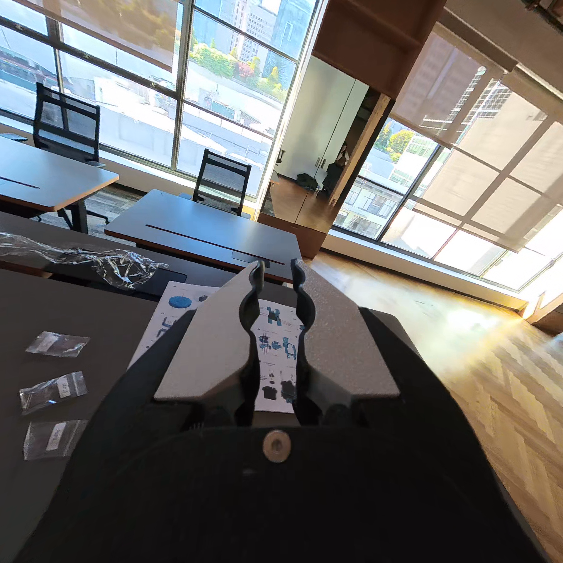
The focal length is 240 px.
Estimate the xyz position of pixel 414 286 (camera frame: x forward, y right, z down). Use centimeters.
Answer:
(403.4, 226.6, 9.3)

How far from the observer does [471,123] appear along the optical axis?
309.0 cm

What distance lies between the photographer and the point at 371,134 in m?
2.536

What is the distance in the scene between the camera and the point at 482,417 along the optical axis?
84.20 inches

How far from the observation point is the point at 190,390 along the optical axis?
0.214ft

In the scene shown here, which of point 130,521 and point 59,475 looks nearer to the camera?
point 130,521

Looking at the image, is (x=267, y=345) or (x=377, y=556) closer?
(x=377, y=556)

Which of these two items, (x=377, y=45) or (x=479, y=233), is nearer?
(x=377, y=45)

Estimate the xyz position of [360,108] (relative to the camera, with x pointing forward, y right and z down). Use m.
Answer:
(2.422, 0.813, -1.772)

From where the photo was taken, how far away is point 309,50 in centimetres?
226.5

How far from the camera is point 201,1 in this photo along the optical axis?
2328 millimetres

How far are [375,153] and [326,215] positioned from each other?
3.842 feet

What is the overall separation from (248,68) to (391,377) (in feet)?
11.686

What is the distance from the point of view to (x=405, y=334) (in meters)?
0.763

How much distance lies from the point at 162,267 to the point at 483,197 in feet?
15.897

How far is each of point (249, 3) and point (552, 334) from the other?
7.274 metres

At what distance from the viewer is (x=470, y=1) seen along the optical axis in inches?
87.70

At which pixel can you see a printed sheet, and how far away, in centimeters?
[275,344], 52.8 centimeters
